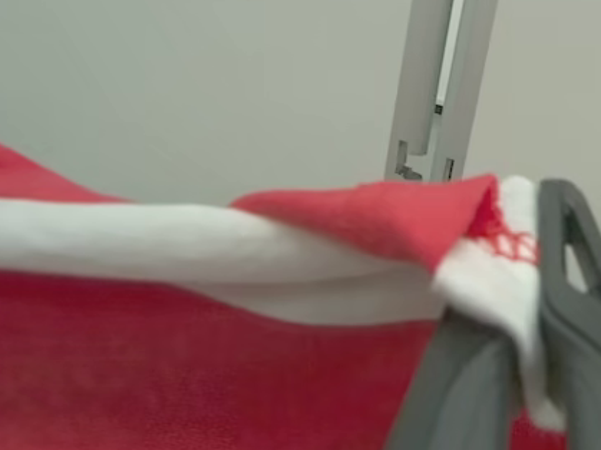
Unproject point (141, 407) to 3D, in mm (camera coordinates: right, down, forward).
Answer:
(-26, 32, 142)

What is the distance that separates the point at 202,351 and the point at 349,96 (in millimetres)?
602

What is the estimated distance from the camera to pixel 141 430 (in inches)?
5.59

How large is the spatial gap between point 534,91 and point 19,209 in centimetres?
56.0

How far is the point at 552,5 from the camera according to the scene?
58.5 cm

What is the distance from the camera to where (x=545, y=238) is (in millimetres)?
87

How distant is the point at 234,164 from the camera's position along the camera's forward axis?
0.796 m

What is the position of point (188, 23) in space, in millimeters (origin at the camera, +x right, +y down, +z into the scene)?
(-112, -208, 771)

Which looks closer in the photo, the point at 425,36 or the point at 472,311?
the point at 472,311

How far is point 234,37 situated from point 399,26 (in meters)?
0.178

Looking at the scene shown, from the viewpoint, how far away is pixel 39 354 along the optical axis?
146mm

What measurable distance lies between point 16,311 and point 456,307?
92 mm

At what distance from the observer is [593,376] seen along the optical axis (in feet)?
0.219

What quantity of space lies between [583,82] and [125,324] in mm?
549

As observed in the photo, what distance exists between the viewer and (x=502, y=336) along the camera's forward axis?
0.076 metres

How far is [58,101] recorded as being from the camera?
87.4cm

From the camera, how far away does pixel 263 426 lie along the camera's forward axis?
135 mm

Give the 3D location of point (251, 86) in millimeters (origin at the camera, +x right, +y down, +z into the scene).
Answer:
(-48, -143, 760)

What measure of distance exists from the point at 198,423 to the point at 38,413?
1.17 inches
